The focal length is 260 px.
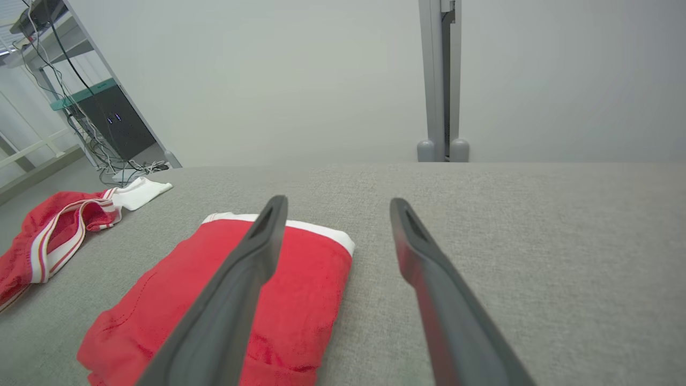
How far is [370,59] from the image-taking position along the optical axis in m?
0.534

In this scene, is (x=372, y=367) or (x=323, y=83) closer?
(x=372, y=367)

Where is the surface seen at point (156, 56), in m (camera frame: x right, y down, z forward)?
(-0.534, -0.385, 0.743)

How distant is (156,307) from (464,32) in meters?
0.560

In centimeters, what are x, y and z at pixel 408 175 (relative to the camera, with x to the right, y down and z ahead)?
(8.1, -1.8, 31.5)

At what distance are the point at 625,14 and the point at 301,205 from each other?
53.6 cm

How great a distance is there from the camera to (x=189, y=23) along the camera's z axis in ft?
2.095

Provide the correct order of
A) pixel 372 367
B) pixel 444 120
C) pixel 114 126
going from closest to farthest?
1. pixel 372 367
2. pixel 444 120
3. pixel 114 126

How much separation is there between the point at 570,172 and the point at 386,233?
19.9 cm

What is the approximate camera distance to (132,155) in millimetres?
1763

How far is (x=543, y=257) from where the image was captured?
0.601 feet

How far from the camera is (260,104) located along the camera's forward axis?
27.79 inches

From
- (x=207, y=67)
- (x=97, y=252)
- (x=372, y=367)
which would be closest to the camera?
(x=372, y=367)

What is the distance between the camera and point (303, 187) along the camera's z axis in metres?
0.343

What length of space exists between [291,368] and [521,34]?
1.809 ft

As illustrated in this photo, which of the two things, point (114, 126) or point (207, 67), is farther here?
point (114, 126)

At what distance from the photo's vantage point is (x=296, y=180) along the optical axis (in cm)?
36.1

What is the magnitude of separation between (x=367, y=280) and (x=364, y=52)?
47.8 cm

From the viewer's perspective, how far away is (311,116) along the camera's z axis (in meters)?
0.667

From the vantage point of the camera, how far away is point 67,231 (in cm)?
36.5

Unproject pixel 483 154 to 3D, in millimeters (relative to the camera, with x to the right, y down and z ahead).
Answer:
(307, -76, 566)

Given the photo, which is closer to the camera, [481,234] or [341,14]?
[481,234]

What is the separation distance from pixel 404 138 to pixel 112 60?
96.3cm
